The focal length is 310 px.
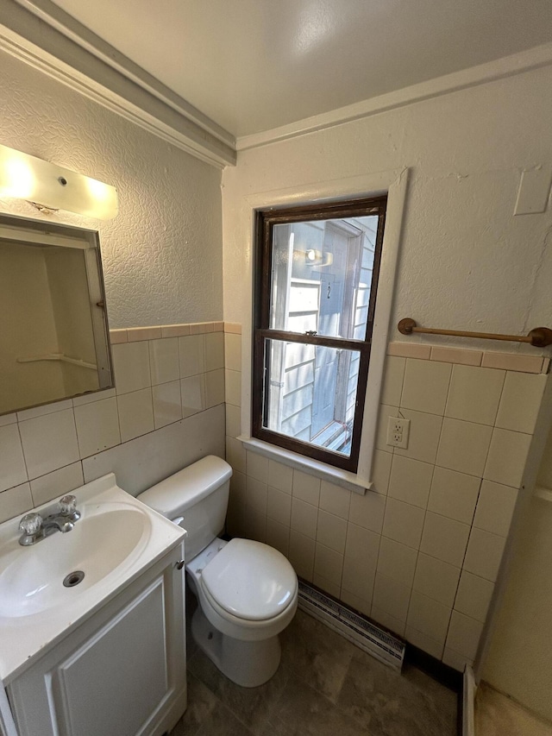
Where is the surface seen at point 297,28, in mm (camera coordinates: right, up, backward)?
(55, 884, -799)

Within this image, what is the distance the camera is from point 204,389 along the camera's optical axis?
61.2 inches

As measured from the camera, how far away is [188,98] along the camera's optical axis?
3.65 ft

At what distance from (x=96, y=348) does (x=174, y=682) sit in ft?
4.03

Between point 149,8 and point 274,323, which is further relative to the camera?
point 274,323

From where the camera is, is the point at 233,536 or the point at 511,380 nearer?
the point at 511,380

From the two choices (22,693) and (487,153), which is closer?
(22,693)

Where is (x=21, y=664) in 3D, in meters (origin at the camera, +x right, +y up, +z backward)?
(-0.53, -0.62, -0.64)

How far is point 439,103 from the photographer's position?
3.21 feet

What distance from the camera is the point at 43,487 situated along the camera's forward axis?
1.02 m

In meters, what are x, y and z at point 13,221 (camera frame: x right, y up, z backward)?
(-0.75, 0.42, -0.88)

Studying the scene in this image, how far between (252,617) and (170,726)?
19.3 inches

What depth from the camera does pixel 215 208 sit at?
1463 millimetres

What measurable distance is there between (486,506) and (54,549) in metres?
1.45

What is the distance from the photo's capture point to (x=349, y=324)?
1.34 meters

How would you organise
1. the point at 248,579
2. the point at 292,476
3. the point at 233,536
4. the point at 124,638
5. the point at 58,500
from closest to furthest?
the point at 124,638 → the point at 58,500 → the point at 248,579 → the point at 292,476 → the point at 233,536

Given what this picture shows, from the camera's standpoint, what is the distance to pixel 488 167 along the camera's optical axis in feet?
3.06

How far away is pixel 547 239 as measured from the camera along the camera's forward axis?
89 cm

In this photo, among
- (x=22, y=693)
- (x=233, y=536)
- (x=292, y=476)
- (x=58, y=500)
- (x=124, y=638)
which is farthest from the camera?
(x=233, y=536)

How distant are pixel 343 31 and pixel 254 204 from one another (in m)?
0.66

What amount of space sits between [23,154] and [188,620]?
6.38 ft

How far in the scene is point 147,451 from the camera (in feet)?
4.35

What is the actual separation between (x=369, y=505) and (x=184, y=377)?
101 centimetres
